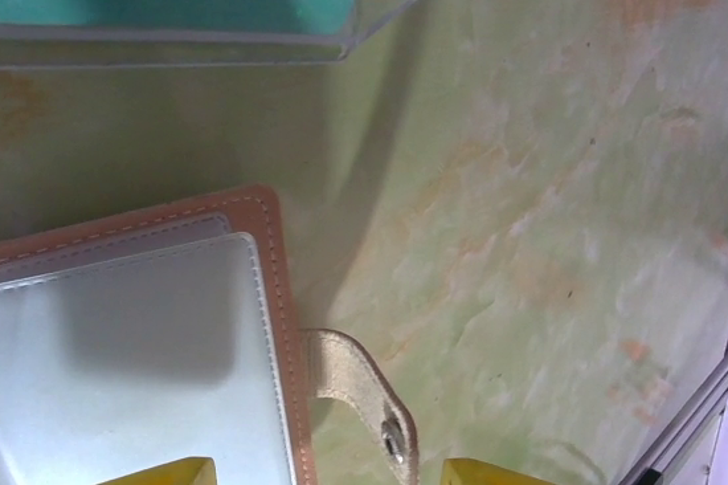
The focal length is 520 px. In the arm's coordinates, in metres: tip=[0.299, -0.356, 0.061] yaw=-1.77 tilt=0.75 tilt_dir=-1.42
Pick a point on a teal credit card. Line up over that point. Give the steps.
Teal credit card: pixel (311, 3)
Spot straight below the gripper: (245, 396)
Error right in the image ~ 0.023 m
Error up in the image ~ 0.083 m
Image right, in the arm's axes = (cos(yaw), sin(yaw)) = (cos(-1.77), sin(-1.77)) = (-0.198, -0.980)
Image up, in the arm's axes = (-sin(yaw), cos(yaw)) = (0.980, -0.198)
Move = error right * image right + error up * image up = 0.023 * (-0.198, -0.980) + 0.083 * (0.980, -0.198) = (0.077, -0.039) m
Goal = tip + move = (0.299, -0.356) + (0.077, -0.039) = (0.376, -0.395) m
Length of the move = sqrt(0.077**2 + (-0.039)**2) = 0.086 m
Lined up before the move (within 0.02 m)? 0.086 >= 0.02, so no
